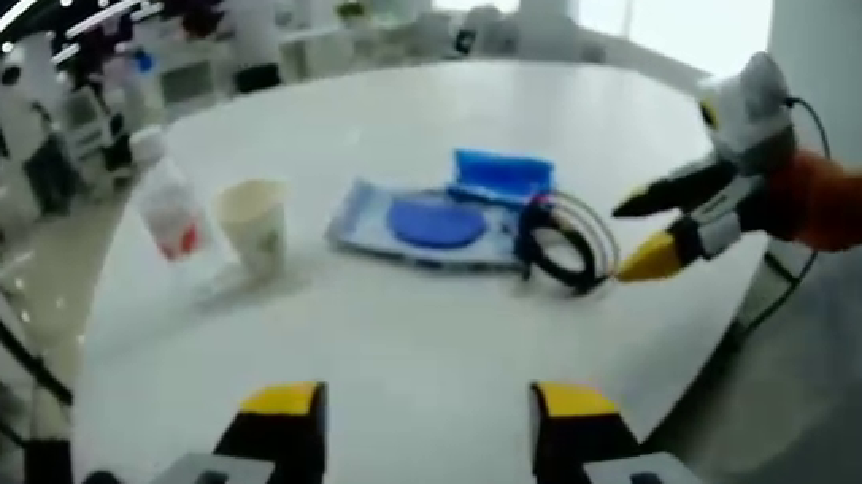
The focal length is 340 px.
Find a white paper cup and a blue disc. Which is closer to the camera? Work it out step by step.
White paper cup: at (250, 207), depth ≈ 29.7 cm
Blue disc: at (423, 222), depth ≈ 37.0 cm
Compare the depths: 29.7 < 37.0
Answer: white paper cup
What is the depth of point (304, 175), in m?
0.480
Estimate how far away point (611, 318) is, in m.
0.281
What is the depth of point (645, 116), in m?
0.821
